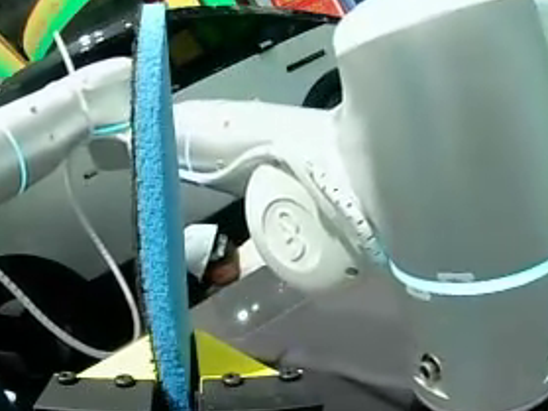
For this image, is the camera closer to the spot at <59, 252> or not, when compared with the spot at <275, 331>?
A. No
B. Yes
A.
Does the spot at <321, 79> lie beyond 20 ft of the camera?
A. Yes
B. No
B.
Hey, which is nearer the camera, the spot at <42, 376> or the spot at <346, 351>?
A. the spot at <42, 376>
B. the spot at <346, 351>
B.
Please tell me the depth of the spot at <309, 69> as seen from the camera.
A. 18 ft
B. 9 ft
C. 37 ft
B.
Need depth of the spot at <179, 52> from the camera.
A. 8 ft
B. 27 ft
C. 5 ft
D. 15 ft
A.
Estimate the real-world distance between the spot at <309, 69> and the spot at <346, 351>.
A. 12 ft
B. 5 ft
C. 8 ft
C.
